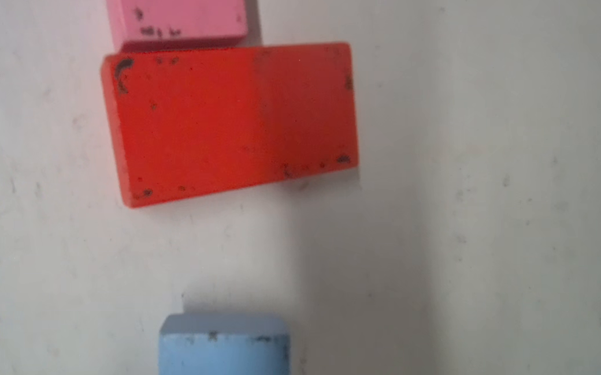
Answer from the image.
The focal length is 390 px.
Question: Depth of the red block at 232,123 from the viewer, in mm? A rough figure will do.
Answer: 90 millimeters.

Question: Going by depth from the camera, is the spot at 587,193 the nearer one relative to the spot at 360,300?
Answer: No.

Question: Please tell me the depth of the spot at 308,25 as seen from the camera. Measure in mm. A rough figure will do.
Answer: 117 millimeters.

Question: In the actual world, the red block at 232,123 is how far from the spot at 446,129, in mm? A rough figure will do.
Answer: 86 millimeters.

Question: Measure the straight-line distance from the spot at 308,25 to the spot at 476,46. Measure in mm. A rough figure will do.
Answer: 67 millimeters.

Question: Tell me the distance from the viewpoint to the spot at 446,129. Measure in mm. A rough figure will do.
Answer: 148 millimeters.

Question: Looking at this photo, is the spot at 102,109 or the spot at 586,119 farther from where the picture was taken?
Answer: The spot at 586,119.

